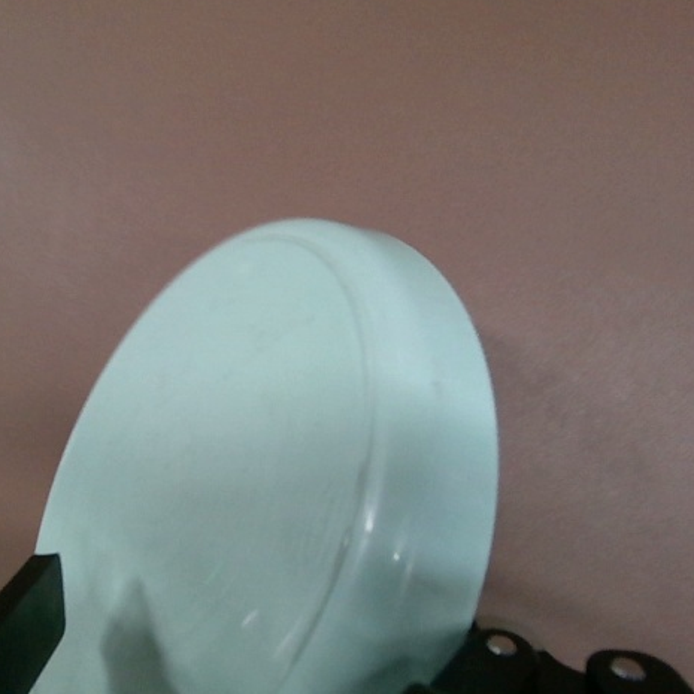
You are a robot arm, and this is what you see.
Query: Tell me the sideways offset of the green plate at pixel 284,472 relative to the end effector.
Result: right 13 millimeters
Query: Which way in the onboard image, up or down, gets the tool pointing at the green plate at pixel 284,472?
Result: up
